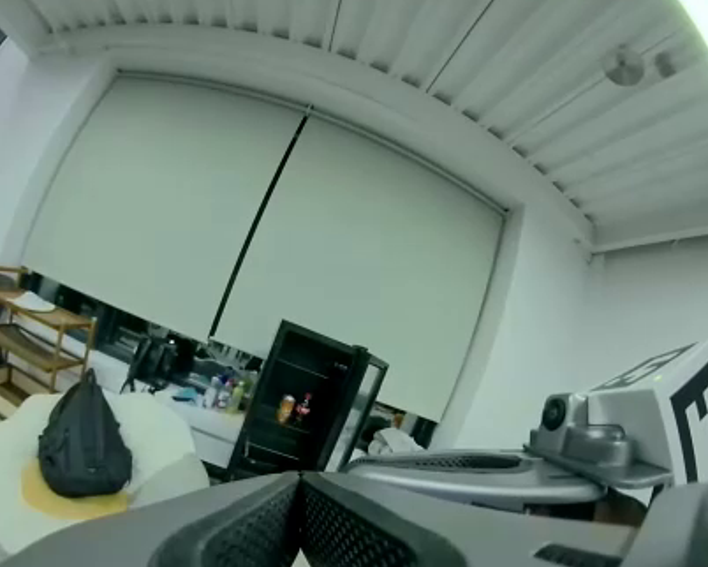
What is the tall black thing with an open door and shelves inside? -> It looks like a small black fridge with its door open.
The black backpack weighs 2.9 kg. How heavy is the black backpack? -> 2.9 kg
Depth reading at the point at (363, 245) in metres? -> 1.78
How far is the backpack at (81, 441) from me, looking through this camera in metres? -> 0.48
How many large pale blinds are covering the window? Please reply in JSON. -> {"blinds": 2}
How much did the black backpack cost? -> Can't tell from the photo.
